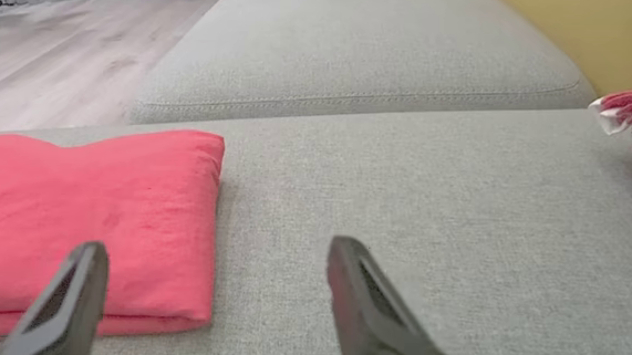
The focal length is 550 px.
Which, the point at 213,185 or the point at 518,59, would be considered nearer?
the point at 213,185

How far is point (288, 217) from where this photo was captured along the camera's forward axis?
0.978 ft

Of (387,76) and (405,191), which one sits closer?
(405,191)

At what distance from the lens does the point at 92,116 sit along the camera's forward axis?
5.077 feet

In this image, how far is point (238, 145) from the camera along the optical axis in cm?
39.8

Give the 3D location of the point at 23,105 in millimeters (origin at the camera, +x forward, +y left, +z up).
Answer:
(1676, 960, 245)

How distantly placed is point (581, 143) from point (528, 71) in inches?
10.90

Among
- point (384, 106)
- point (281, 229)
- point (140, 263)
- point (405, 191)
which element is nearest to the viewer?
point (140, 263)

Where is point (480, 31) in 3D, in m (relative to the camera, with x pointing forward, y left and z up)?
(0.749, -0.202, 0.183)

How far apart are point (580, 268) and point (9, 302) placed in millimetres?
252

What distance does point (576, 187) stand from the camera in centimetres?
33.2

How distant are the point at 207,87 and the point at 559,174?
416 millimetres

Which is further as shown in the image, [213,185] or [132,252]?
[213,185]

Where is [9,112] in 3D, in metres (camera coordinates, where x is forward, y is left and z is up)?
(1.622, 0.981, 0.217)

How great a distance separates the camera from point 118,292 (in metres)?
0.215

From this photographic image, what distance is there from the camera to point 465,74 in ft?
2.097

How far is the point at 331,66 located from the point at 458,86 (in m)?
0.141

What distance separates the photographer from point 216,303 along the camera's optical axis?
238 millimetres

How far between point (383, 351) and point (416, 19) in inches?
29.74

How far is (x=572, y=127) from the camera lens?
0.428 meters

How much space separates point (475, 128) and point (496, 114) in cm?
4.2

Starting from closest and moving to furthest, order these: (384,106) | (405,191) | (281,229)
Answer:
(281,229) < (405,191) < (384,106)

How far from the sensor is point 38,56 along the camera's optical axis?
2239 mm
